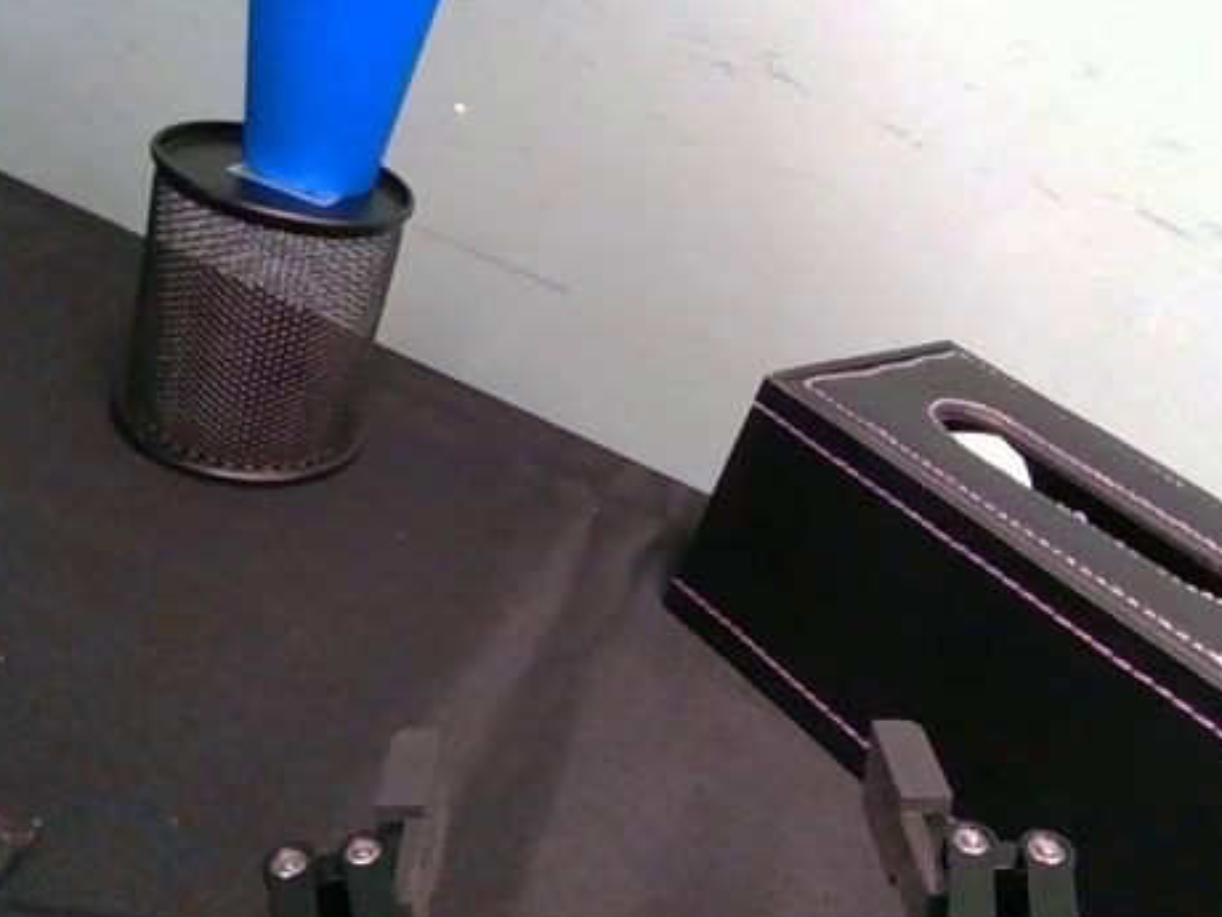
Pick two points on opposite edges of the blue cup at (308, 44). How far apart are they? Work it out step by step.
Actual size ~ 5.1 cm
Opposite edges: (250, 24), (410, 80)
Apparent size = sqrt((410 - 250)**2 + (80 - 24)**2) = 170 px
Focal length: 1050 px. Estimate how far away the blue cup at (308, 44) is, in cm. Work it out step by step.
Distance = focal length * actual size / apparent size = 1050 * 5.1 / 170 = 31.5 cm
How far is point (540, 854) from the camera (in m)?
0.26
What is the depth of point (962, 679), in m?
0.29
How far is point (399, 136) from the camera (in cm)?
71.8
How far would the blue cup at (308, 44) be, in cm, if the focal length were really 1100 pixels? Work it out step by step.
Distance = focal length * actual size / apparent size = 1100 * 5.1 / 170 = 33.0 cm
